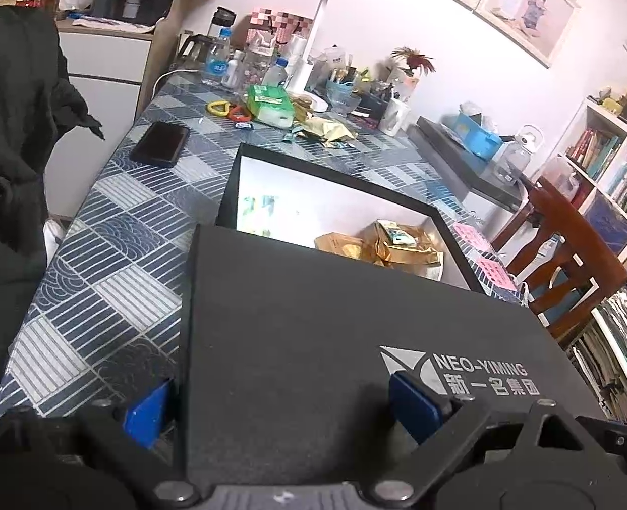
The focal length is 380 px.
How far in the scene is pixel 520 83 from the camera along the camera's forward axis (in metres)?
1.476

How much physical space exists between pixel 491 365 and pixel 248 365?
0.142 metres

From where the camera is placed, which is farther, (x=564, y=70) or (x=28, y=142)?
(x=564, y=70)

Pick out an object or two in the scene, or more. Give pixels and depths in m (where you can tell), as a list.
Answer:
- open black box [231,180]
- large black box lid [332,351]: 0.154 m
- green pack [269,106]: 0.831 m
- blue patterned table [105,260]: 0.379 m
- black phone [159,144]: 0.593 m
- wooden chair [569,250]: 0.923 m

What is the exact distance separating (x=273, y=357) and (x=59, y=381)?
0.809 ft

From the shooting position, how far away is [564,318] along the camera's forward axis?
37.01 inches

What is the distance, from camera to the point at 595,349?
0.996m

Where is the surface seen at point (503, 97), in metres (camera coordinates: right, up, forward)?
(0.912, 0.766, 1.517)

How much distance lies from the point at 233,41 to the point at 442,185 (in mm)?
916

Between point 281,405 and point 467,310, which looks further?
point 467,310

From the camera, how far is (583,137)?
1.603m

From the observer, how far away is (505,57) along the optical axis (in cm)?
138.6

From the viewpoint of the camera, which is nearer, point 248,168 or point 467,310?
point 467,310

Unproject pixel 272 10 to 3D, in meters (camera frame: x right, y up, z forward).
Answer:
(-0.123, 0.858, 1.105)

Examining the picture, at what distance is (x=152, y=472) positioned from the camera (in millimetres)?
59

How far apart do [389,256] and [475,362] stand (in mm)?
331

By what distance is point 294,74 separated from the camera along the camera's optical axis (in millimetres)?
1119

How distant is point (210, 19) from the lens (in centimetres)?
117.6
